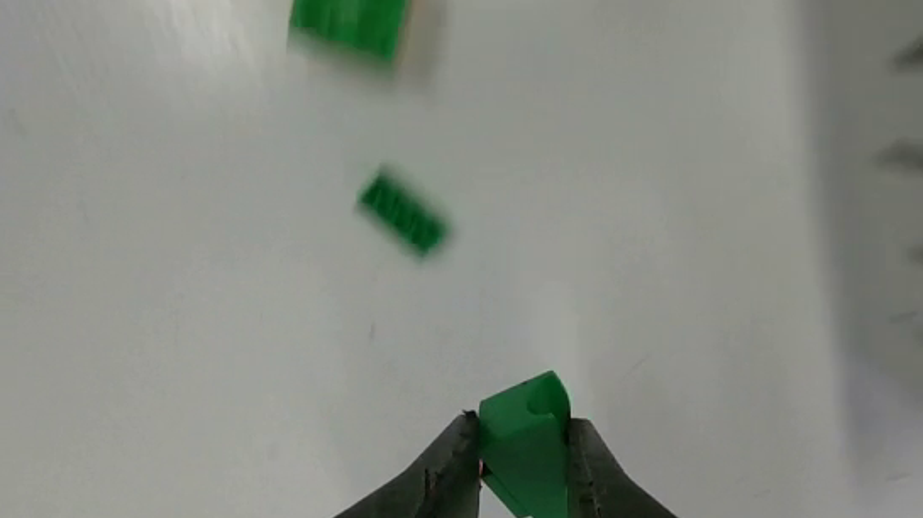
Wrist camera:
the small loose green brick at (x=402, y=215) - width = 0.018 m.
the small loose green brick at (x=402, y=215) longest visible dimension = 0.034 m.
